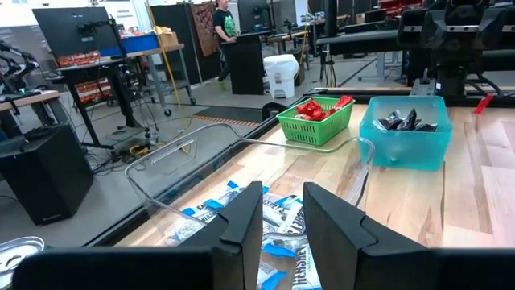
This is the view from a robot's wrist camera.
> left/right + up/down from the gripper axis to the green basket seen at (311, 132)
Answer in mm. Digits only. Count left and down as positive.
[-90, 92]
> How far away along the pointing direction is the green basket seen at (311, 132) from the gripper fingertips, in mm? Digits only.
396
